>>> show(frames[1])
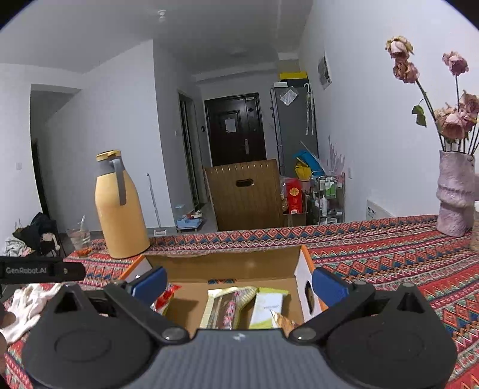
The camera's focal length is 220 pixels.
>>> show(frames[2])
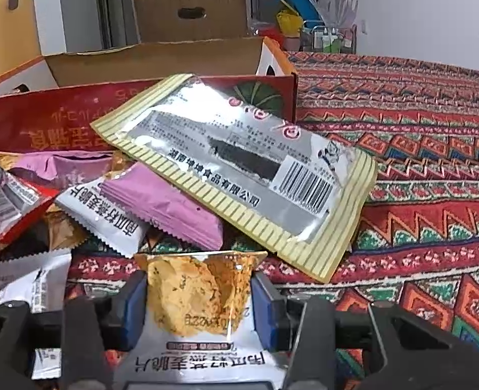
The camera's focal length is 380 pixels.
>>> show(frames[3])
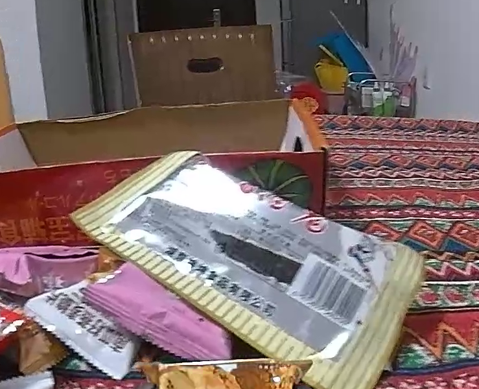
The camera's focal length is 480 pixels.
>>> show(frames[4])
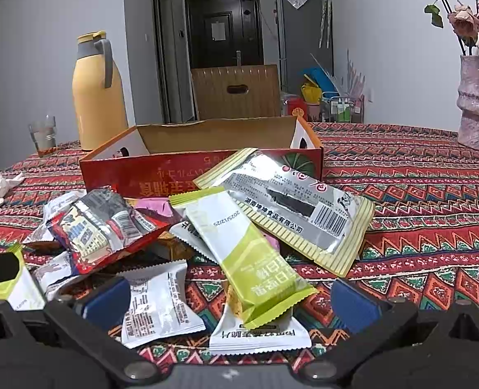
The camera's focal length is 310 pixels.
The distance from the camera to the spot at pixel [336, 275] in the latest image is 0.25 meters.
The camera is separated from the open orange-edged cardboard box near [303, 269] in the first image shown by 0.37 meters.
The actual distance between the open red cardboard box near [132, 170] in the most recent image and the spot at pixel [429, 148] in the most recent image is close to 0.62 meters.
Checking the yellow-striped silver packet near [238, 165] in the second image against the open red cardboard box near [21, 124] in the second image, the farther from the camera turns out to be the open red cardboard box.
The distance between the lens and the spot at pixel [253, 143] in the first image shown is 4.64 meters.
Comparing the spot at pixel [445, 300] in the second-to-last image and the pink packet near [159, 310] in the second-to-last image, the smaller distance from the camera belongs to the pink packet near [159, 310] in the second-to-last image.
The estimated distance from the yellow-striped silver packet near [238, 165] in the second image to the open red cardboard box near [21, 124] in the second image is 0.21 meters.
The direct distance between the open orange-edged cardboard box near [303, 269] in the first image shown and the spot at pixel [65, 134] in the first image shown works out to 3.99 meters.
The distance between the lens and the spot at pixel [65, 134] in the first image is 2.62 meters.
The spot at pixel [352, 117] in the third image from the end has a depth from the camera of 0.41 meters.
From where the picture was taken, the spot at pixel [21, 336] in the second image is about 0.07 meters away.
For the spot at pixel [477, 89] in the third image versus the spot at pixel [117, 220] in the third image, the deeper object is the spot at pixel [477, 89] in the third image.
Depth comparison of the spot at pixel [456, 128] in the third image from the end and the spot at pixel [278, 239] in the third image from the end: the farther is the spot at pixel [456, 128] in the third image from the end.
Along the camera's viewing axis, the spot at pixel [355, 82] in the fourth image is 2.21 meters out.
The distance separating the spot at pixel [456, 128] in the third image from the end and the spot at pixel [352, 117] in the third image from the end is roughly 0.13 meters.
